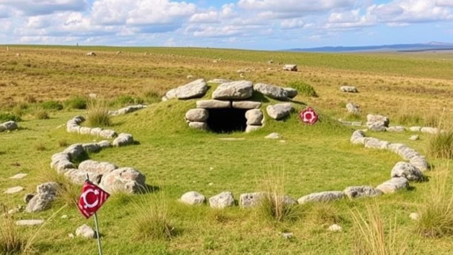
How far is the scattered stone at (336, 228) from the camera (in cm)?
753.9
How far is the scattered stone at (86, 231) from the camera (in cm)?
753.5
